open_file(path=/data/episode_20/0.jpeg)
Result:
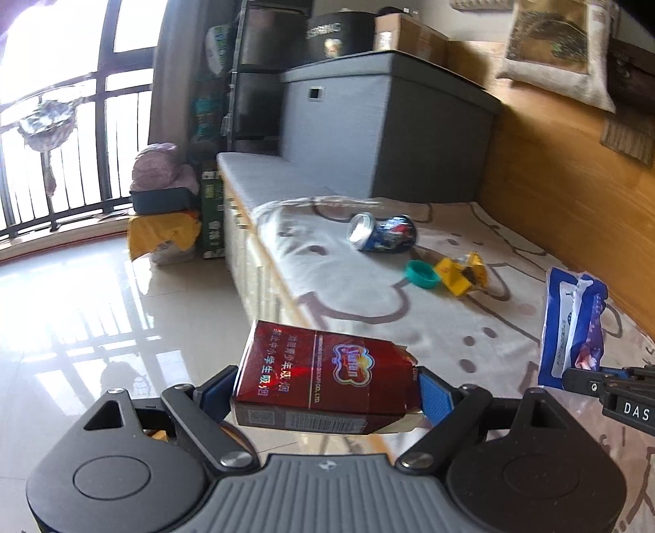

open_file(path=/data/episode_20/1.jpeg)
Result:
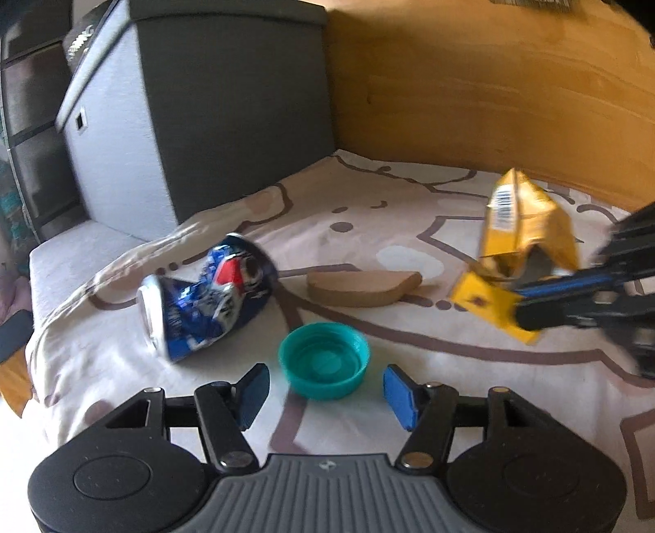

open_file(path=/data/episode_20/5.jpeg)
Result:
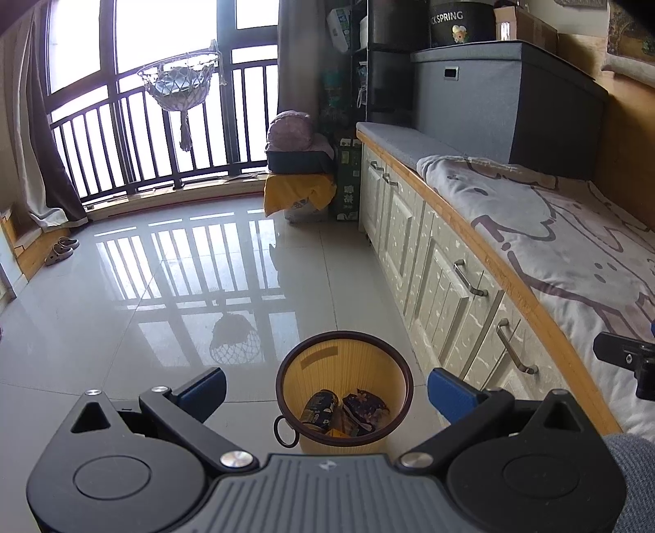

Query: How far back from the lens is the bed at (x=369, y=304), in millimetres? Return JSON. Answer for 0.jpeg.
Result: {"answer_mm": 351}
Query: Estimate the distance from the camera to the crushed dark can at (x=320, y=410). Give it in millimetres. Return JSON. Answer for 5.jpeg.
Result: {"answer_mm": 631}
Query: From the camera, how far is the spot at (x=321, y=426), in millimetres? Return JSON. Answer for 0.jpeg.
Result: {"answer_mm": 116}
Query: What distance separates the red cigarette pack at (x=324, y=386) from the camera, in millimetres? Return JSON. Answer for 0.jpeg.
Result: {"answer_mm": 118}
